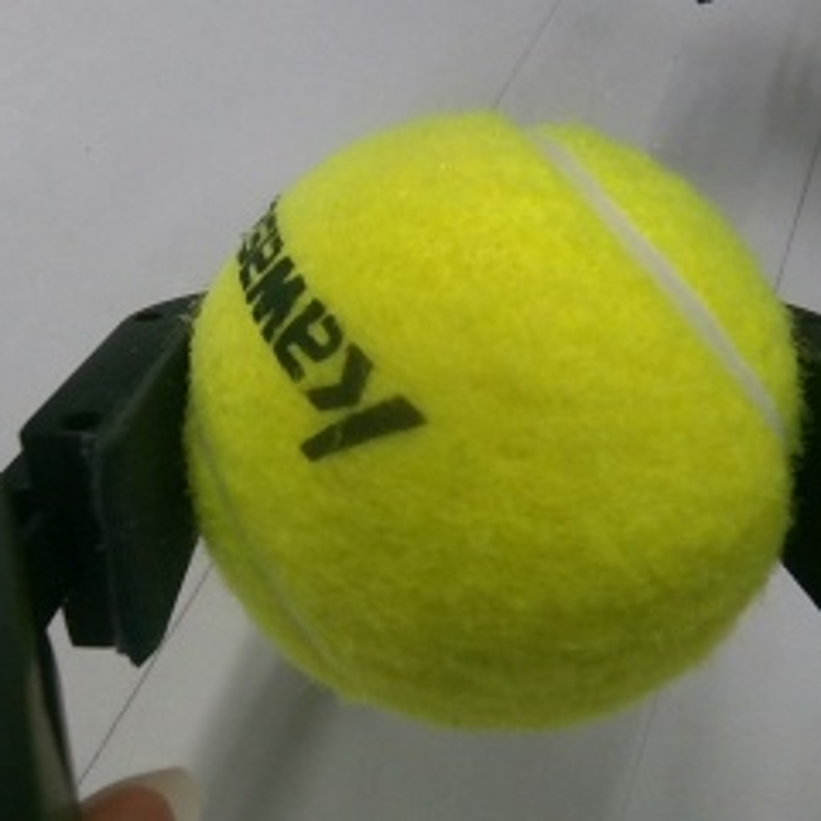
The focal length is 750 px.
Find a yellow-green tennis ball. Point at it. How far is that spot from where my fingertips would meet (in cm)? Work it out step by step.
Where the fingertips would meet: pixel (453, 379), depth: about 10.8 cm
Yellow-green tennis ball: pixel (494, 422), depth: about 5.0 cm
Forward = object depth - fingertip depth = 5.0 - 10.8 = -5.8 cm
Right of the fingertips: about 0.0 cm
Down from the fingertips: about 0.5 cm
Total distance = sqrt(forward^2 + right^2 + down^2) = sqrt((-5.8)^2 + 0.0^2 + 0.5^2) = 5.8 cm
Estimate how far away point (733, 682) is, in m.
0.15
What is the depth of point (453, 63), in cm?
22.2
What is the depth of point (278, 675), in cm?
13.9
